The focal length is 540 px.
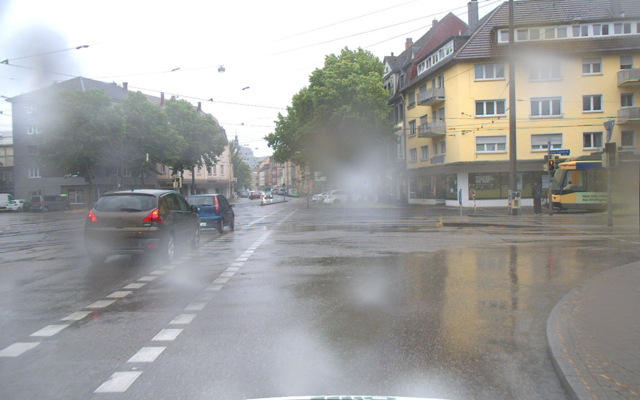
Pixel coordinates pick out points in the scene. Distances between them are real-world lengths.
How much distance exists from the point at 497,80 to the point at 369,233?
28184mm

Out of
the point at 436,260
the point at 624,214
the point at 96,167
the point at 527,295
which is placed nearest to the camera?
the point at 527,295

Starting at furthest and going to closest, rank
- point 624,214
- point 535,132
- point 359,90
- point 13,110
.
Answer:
point 13,110
point 359,90
point 535,132
point 624,214

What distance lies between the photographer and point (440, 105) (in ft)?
154

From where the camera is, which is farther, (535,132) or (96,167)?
(96,167)

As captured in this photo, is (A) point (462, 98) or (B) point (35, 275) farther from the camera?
(A) point (462, 98)

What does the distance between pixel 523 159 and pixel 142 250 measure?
3742 cm

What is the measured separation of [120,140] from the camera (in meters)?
64.8

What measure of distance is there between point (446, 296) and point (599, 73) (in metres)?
40.4

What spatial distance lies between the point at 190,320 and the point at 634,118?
139ft

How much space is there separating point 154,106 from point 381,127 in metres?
34.4

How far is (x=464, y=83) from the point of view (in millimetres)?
43111

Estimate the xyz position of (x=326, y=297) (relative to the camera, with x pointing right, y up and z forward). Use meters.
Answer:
(0.02, -1.43, 8.01)

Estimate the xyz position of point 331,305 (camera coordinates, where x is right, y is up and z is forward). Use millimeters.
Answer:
(86, -1460, 7592)

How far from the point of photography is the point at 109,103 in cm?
6475

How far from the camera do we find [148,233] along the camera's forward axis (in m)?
11.0

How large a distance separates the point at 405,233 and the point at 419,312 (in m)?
11.7

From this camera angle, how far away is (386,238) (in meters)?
17.4

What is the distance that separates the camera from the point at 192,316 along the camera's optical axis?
681cm

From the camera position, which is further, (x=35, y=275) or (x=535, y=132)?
(x=535, y=132)

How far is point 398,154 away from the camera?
188 feet

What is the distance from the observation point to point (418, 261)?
12.1 m

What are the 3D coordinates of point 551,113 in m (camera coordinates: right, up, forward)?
(17.80, 6.27, 42.44)
